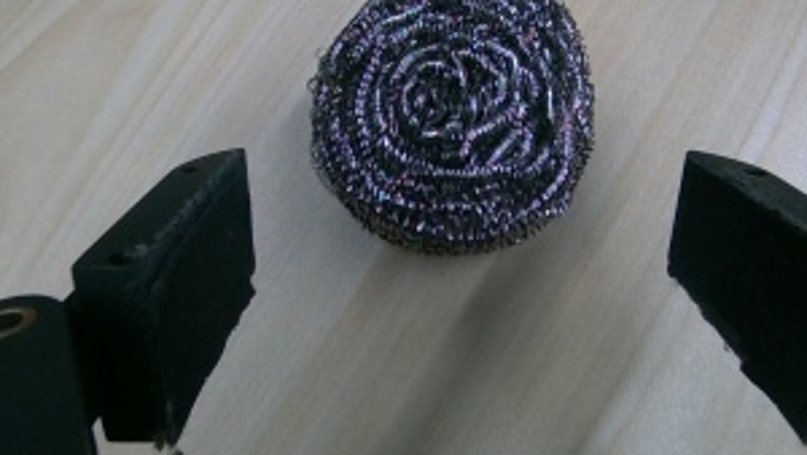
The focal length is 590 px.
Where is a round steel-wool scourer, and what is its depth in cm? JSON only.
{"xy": [453, 90], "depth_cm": 10.7}
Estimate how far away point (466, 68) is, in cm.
10.9
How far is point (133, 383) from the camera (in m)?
0.07
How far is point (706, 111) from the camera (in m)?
0.14
